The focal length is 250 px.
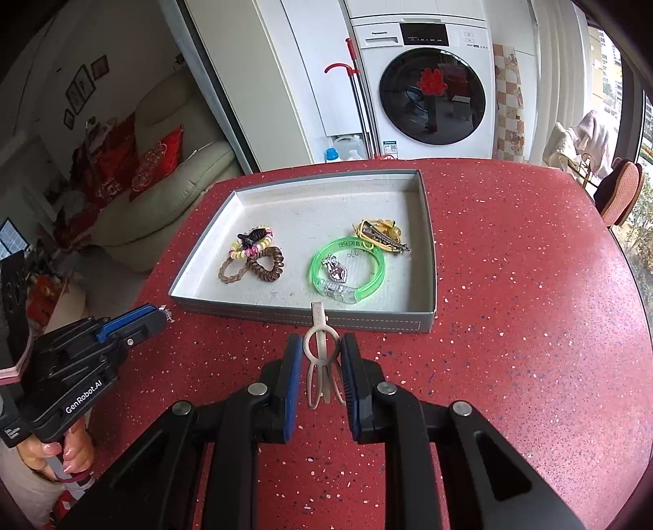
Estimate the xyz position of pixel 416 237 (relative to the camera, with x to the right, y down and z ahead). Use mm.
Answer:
(108, -46, 262)

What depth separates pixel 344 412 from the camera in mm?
180

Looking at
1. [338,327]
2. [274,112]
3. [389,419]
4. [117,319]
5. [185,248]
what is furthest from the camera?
[274,112]

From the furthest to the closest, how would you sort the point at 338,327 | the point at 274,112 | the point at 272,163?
the point at 272,163
the point at 274,112
the point at 338,327

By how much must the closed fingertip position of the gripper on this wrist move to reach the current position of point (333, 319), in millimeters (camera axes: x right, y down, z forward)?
(10, -2, 81)

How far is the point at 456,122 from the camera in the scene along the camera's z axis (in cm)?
86.8

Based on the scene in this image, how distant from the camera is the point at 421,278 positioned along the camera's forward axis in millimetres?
229

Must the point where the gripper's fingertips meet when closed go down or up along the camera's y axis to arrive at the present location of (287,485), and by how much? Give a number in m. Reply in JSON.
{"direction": "down", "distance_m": 0.130}

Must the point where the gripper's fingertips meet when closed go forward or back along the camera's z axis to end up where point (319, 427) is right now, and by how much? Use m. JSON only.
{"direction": "forward", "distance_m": 0.047}

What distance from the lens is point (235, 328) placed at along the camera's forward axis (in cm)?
25.8

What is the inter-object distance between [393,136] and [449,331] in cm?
114.0

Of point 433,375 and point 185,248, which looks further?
point 185,248

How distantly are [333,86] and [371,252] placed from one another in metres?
1.10

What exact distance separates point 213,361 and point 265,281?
108 millimetres

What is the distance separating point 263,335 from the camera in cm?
24.4

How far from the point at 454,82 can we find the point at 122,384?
4.573 feet

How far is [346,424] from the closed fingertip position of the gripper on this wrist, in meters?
0.09

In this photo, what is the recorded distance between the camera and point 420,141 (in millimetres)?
1013

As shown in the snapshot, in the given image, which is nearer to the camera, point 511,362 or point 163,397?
point 511,362

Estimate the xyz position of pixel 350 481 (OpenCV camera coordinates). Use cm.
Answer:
(2.3, 15.3, 14.3)

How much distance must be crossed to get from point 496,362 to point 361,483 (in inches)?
5.73

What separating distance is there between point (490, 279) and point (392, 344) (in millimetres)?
122

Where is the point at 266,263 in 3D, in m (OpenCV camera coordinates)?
(-0.064, -0.018, 0.295)

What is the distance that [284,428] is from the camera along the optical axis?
6.7 centimetres

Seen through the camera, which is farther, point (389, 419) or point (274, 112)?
point (274, 112)

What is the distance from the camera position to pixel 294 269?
28.1 centimetres

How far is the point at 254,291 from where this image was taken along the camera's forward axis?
0.911ft
